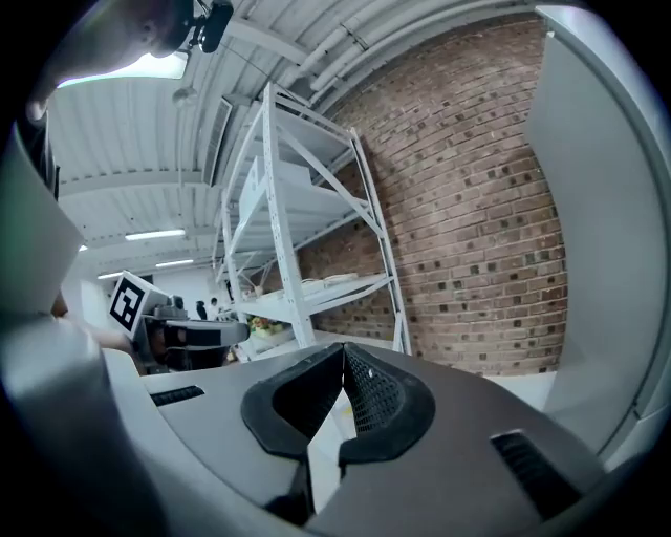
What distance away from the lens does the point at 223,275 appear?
182.7cm

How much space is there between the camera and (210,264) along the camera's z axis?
558.0 cm

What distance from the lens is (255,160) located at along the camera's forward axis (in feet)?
2.004

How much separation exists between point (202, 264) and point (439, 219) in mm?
7763

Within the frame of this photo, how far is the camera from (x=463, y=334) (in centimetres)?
68.1

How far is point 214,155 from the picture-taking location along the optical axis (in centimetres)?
122.0

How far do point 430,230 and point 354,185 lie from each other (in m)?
0.591

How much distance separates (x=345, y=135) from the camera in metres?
0.817

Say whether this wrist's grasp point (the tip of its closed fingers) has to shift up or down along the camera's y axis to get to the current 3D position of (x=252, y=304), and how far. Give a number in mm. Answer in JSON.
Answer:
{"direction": "down", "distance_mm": 141}

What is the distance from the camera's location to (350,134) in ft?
2.746

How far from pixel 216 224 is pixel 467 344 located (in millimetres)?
2822

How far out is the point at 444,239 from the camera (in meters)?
0.711

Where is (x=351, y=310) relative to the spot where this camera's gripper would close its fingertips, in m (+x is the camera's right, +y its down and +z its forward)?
(0.078, 0.284, 1.091)

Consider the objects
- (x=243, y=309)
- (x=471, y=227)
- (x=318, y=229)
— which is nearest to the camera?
(x=471, y=227)

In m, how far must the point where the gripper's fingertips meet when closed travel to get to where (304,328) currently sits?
0.327

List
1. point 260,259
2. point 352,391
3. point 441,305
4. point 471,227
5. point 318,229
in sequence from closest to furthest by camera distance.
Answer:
point 352,391 → point 471,227 → point 441,305 → point 318,229 → point 260,259

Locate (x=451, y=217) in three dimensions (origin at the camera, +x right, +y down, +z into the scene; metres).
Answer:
(0.534, -0.245, 0.670)

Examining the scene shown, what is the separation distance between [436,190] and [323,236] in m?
0.882

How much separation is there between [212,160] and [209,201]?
5.009 feet

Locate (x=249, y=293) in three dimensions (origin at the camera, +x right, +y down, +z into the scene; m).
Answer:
(-1.445, 0.398, 2.222)

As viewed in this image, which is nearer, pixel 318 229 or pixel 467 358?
pixel 467 358

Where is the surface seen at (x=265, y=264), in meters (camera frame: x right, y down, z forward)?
(-1.095, -0.037, 2.125)

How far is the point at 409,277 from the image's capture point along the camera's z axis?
2.831 feet

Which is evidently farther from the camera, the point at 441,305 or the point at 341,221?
the point at 341,221

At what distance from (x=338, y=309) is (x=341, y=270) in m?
0.347

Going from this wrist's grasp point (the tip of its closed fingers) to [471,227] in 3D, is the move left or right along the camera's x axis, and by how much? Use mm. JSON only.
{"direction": "right", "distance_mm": 614}

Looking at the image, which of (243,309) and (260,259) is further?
(260,259)
